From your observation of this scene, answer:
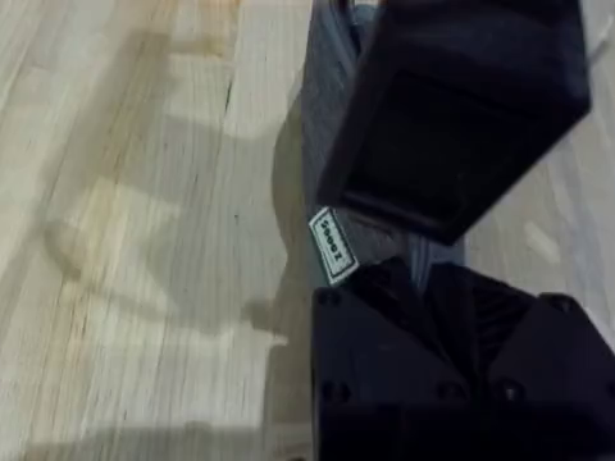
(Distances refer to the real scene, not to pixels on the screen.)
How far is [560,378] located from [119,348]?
0.654 ft

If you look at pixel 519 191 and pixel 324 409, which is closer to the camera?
pixel 324 409

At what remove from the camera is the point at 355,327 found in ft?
0.460

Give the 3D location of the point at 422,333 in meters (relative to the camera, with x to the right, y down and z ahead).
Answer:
(0.034, 0.031, 0.140)

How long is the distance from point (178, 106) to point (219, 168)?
55mm

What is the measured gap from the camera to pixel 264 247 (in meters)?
0.273

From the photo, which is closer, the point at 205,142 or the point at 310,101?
the point at 310,101

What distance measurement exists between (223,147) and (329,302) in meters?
0.179

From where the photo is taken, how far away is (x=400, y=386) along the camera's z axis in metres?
0.122

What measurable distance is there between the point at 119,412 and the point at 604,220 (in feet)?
1.046

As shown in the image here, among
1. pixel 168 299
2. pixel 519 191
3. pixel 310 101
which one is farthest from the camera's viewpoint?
pixel 519 191

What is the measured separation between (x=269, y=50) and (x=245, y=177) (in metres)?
0.112

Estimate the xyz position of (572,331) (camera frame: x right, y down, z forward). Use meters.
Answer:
(0.078, 0.030, 0.138)

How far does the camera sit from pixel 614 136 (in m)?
0.354

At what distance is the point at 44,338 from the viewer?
233 mm

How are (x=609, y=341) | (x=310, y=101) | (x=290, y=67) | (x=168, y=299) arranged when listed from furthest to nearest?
(x=290, y=67) > (x=609, y=341) > (x=168, y=299) > (x=310, y=101)

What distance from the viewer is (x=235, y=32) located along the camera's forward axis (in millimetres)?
347

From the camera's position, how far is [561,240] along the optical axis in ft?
0.998

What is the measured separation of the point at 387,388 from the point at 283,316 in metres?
0.138

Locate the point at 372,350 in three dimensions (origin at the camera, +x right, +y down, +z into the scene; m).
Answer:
(0.018, 0.034, 0.133)

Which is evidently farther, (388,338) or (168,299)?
(168,299)

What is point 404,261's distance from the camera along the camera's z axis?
0.568ft

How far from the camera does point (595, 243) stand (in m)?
0.307
